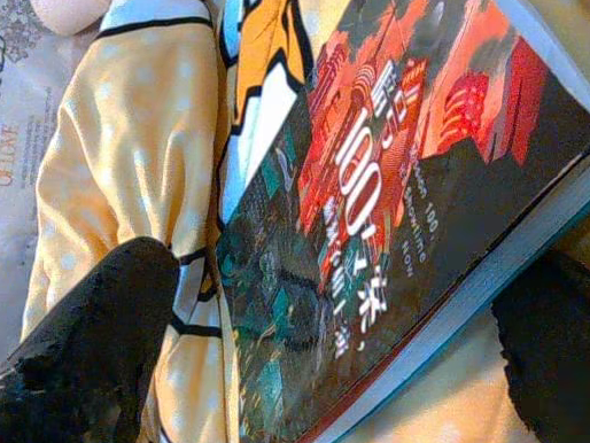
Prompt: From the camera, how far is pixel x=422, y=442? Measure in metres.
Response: Approximately 0.124 metres.

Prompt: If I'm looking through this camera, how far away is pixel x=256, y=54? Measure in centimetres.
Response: Approximately 26.0 centimetres.

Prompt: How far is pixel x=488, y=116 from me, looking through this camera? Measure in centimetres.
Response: Approximately 8.2 centimetres.

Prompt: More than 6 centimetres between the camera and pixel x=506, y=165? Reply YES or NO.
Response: YES.

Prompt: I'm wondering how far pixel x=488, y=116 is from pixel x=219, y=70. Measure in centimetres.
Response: Approximately 26.7 centimetres.

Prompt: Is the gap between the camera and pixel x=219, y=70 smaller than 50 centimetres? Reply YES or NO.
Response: YES.

